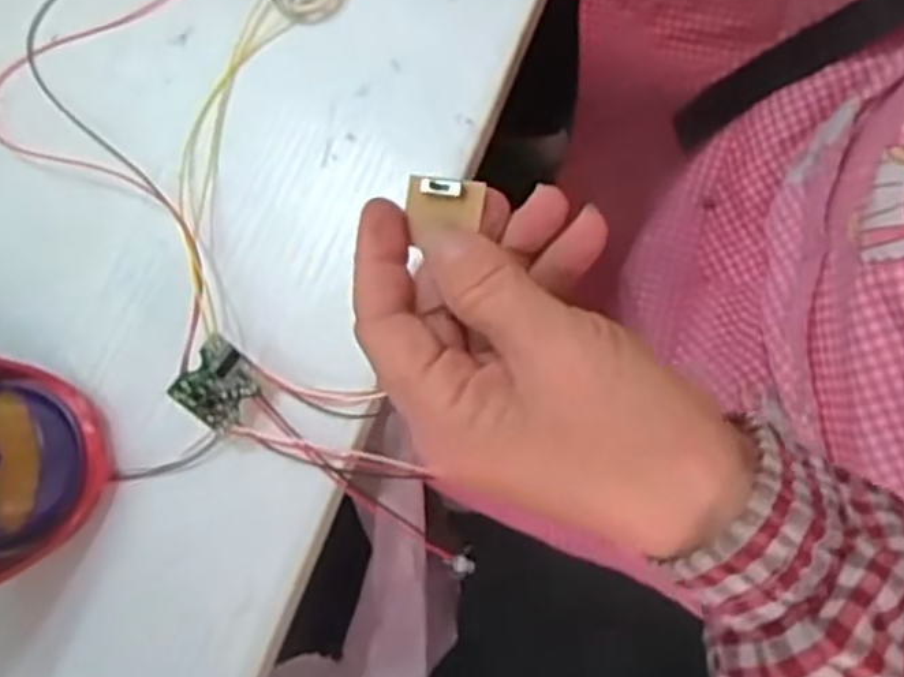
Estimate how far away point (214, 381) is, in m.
0.284
